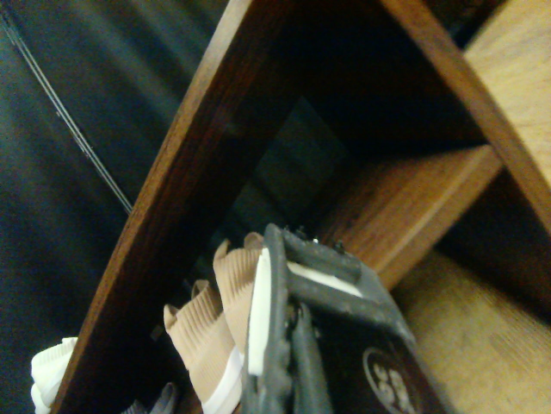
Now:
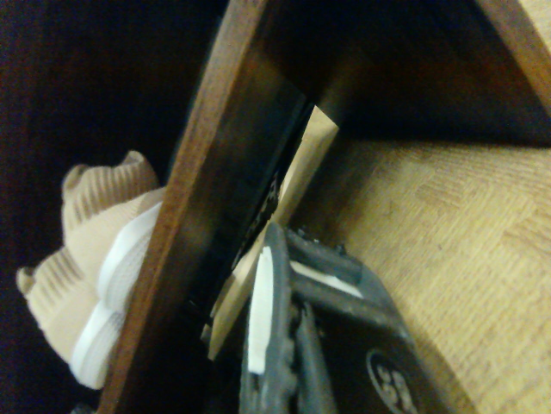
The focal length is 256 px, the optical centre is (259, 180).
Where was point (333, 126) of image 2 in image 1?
hidden
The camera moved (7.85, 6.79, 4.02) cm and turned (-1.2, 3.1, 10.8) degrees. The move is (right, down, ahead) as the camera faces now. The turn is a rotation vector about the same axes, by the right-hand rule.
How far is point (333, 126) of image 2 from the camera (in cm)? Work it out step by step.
Same point in image 1: hidden, so can't triangulate
Depth by eye ~ 35.1 cm
